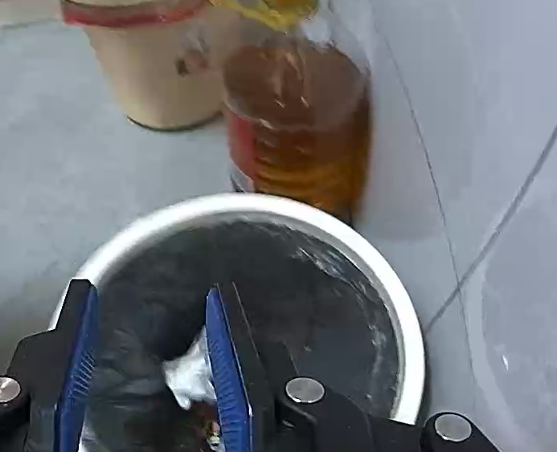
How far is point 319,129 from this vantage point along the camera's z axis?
1.583ft

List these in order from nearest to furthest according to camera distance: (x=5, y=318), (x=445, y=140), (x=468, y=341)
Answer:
(x=468, y=341), (x=445, y=140), (x=5, y=318)

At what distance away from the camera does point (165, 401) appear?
1.342 ft

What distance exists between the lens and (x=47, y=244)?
0.650 m

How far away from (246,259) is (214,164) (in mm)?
346

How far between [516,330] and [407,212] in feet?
0.645

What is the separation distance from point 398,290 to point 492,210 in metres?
0.103

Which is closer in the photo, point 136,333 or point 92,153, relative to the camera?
point 136,333

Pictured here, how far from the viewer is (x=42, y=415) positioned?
6.8cm

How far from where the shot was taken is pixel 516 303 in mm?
220

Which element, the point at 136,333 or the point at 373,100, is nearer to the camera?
the point at 136,333

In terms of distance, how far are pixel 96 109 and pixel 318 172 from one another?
0.454m

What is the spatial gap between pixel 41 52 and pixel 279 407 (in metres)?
1.004

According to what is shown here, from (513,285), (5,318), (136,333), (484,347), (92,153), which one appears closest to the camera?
(513,285)

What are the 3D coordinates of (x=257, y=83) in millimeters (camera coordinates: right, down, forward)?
(-18, -140, 481)

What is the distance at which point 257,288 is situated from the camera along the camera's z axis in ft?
1.445

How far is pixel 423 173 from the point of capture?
0.358m

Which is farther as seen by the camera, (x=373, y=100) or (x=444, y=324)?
(x=373, y=100)

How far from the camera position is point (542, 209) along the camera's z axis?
0.640 ft

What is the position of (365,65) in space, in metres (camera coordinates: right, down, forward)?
(0.097, -0.165, 0.503)

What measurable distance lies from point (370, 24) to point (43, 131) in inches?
22.78

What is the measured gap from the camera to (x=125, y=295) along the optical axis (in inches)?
14.27

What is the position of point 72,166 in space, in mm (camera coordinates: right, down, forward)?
(-319, -91, 723)
